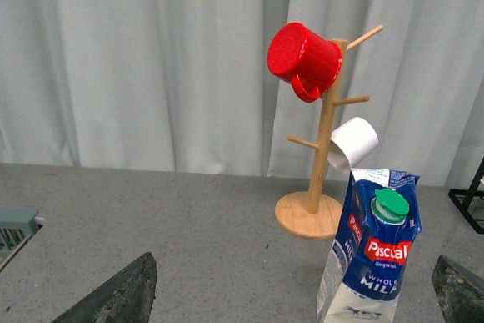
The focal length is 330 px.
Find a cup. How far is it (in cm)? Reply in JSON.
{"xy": [355, 139], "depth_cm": 51.1}
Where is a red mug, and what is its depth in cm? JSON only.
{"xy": [303, 58], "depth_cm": 38.5}
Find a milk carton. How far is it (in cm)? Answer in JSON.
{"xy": [379, 229], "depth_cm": 28.9}
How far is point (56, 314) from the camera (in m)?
0.398
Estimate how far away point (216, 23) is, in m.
0.549
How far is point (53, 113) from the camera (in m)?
0.651
